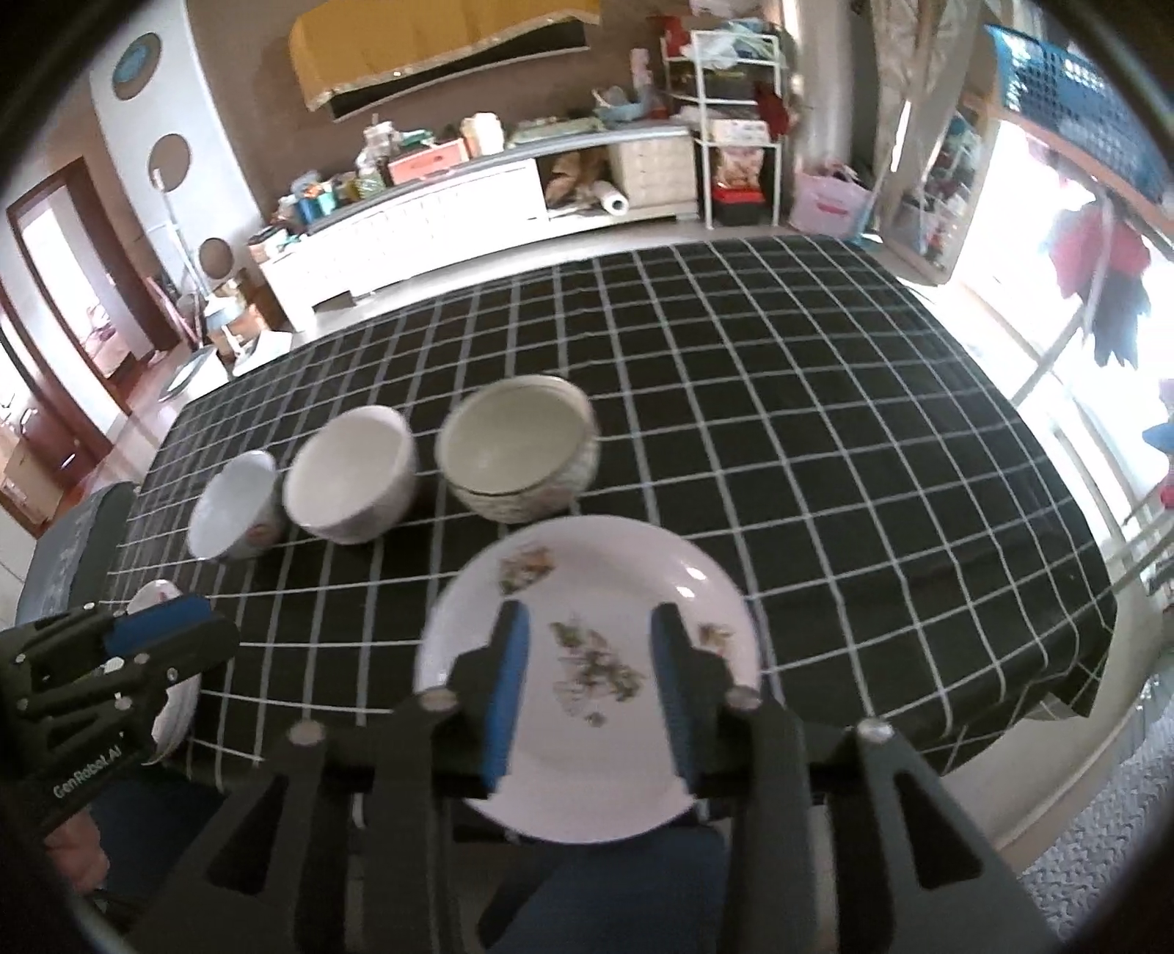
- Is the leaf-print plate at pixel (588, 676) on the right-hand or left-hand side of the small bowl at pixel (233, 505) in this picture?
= right
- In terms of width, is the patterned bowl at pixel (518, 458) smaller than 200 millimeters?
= Yep.
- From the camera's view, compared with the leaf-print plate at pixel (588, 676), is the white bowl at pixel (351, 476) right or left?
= left
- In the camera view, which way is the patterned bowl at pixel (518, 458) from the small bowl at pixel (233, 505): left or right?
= right
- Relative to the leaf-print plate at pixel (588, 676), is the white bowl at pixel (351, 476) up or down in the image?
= up
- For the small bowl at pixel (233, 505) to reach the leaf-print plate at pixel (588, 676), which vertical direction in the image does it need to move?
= down
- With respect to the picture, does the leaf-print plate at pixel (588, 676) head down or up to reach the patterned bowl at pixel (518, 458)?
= up
